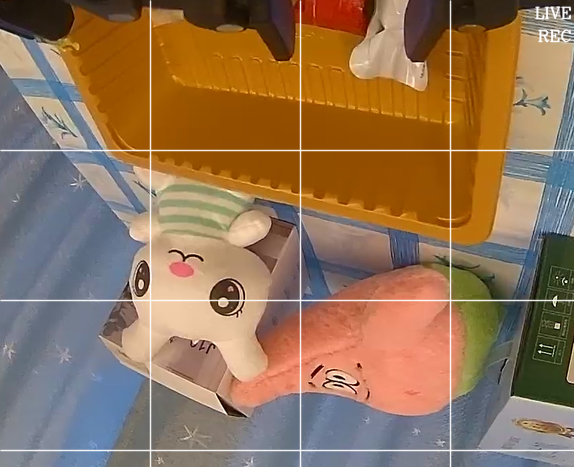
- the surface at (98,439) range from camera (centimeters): 65
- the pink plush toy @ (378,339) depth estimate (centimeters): 39
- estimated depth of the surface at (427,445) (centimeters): 61
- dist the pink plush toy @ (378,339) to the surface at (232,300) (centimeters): 12
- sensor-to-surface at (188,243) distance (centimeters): 40
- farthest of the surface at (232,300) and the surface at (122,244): surface at (122,244)
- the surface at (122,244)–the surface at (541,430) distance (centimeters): 65
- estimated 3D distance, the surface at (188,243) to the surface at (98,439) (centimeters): 44
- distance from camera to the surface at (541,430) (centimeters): 34
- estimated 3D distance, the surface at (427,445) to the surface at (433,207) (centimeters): 47
